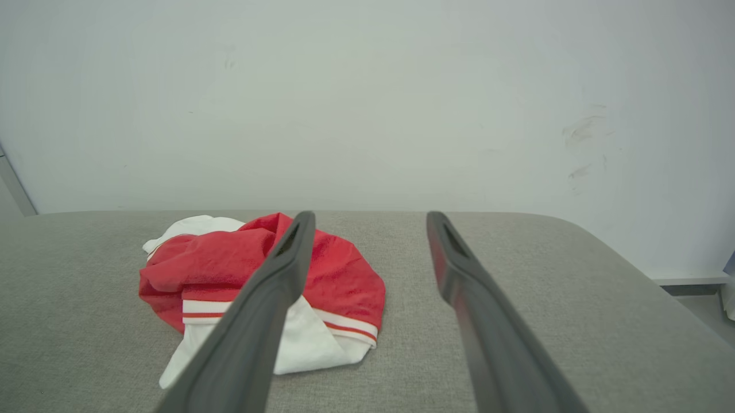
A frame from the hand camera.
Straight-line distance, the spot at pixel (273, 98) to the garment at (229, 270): 447 millimetres.
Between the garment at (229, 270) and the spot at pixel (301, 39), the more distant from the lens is the spot at pixel (301, 39).
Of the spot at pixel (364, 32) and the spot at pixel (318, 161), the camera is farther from the spot at pixel (318, 161).
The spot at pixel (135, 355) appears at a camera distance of 232 millimetres.
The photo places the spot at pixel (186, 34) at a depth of 541 millimetres.
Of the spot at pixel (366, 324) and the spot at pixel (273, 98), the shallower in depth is the spot at pixel (366, 324).
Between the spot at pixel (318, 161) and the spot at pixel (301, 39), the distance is 241 millimetres.
